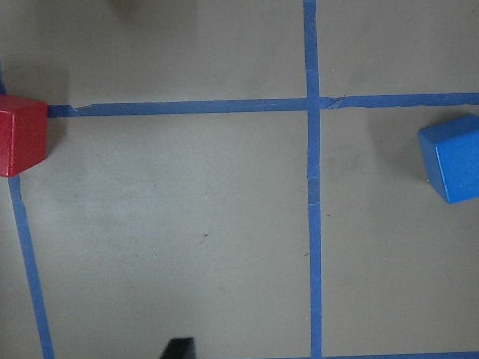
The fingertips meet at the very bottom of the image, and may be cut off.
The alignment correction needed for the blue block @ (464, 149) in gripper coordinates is 4.0 inches to the right and 2.2 inches up.
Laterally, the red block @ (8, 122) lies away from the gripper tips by 8.5 inches to the left.
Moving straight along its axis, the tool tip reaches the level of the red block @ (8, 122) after 6.9 inches.
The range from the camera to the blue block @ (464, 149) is 13.2 inches.
